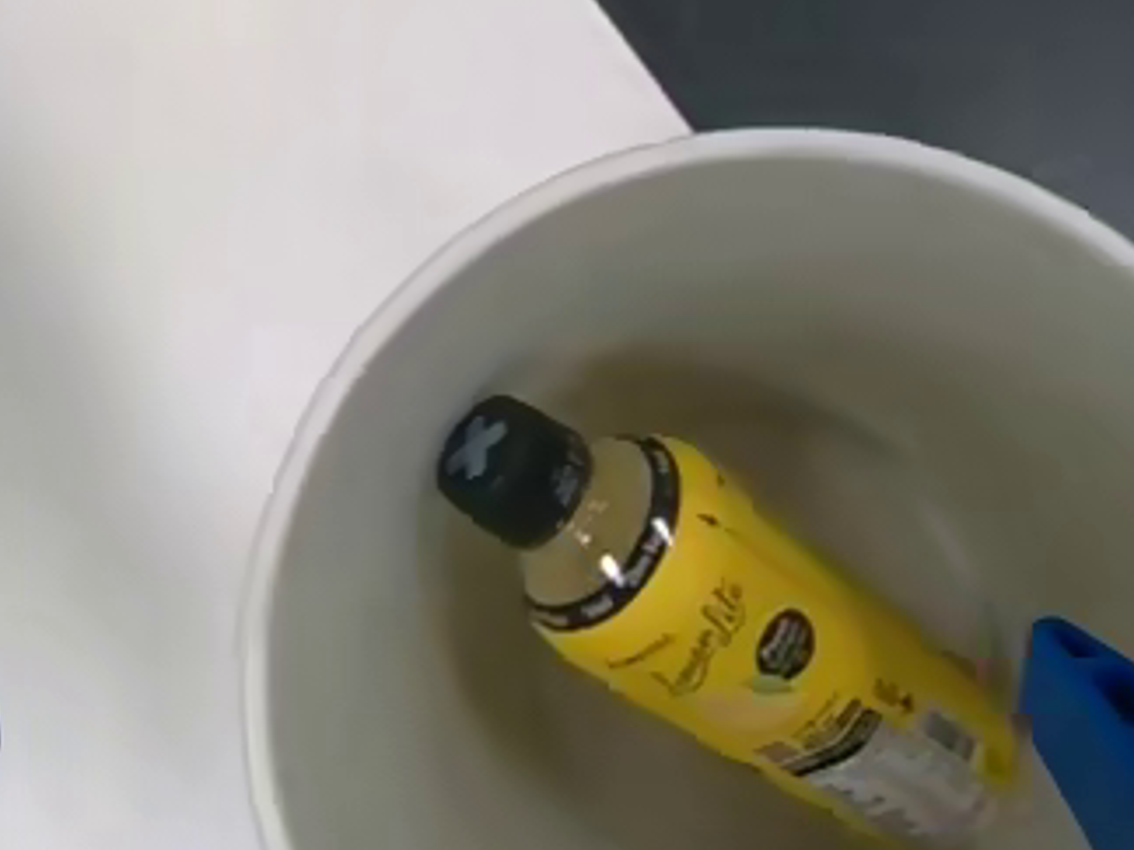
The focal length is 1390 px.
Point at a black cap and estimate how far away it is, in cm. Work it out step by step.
Position in the image: (512, 470)
Opposite edges: (452, 431), (573, 507)
Apparent span = sqrt((573 - 452)**2 + (507 - 431)**2) = 143 px
True span ~ 3.4 cm
Distance = focal length * true span / apparent span = 1390 * 3.4 / 143 = 33.0 cm
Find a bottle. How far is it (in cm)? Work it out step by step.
Position in the image: (652, 571)
Opposite edges: (649, 709), (790, 535)
Apparent span = sqrt((790 - 649)**2 + (709 - 535)**2) = 224 px
True span ~ 5.7 cm
Distance = focal length * true span / apparent span = 1390 * 5.7 / 224 = 35.4 cm
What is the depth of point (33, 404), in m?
0.542
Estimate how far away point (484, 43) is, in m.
0.551
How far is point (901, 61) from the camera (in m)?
1.303
